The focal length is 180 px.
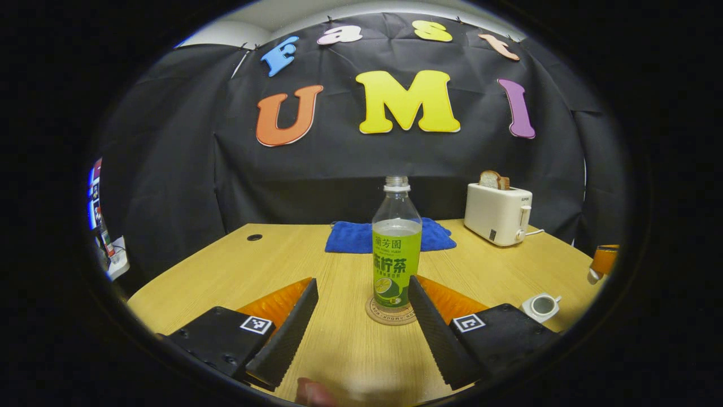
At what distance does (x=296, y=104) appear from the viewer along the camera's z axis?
1.759 feet

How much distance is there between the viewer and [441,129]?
47.3cm

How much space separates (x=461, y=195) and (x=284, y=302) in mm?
583

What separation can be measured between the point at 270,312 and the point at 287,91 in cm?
78.3

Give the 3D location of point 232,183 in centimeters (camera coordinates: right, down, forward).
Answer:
(-54.8, -10.9, 61.5)

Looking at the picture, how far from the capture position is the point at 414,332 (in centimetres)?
15.9

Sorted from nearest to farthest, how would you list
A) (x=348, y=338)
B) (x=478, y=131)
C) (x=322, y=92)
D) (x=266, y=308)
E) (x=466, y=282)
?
(x=266, y=308), (x=348, y=338), (x=466, y=282), (x=478, y=131), (x=322, y=92)

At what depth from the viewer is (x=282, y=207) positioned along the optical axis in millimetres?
610

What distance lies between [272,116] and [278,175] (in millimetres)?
279

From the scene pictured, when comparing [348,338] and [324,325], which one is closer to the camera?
[348,338]

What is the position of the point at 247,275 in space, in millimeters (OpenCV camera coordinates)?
(-230, 158, 282)

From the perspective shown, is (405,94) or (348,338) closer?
(348,338)

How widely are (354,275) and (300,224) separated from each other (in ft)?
1.179

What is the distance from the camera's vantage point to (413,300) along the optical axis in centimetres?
12.4

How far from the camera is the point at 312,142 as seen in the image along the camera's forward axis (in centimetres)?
54.3

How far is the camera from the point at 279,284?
26.7 centimetres

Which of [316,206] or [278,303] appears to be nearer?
[278,303]

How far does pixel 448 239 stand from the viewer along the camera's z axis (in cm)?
41.0

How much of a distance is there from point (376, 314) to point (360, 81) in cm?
72.7

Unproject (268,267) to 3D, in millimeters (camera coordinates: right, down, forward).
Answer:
(-196, 147, 318)

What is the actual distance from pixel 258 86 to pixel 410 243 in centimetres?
90.6

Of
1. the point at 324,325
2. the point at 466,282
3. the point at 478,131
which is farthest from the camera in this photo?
the point at 478,131

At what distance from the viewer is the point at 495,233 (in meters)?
0.344
